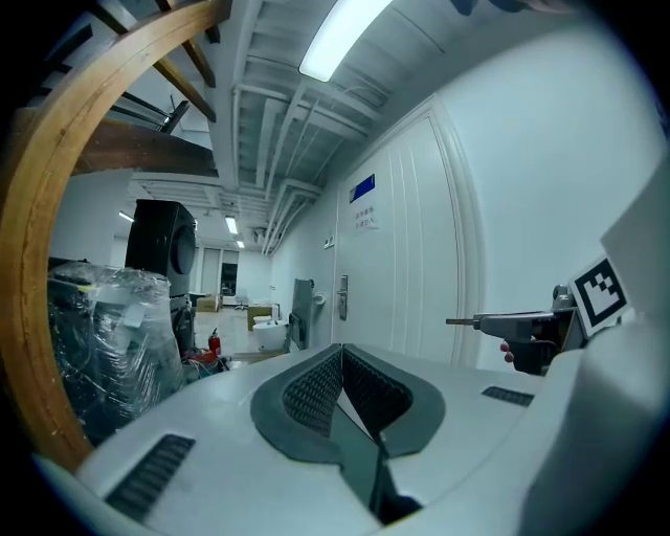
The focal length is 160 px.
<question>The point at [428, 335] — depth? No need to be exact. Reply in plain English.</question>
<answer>The point at [428, 335] has a depth from the camera of 23 inches.</answer>
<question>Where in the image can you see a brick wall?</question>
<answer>There isn't a brick wall in this view.</answer>
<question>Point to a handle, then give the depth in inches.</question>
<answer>[341, 296], 46 inches</answer>
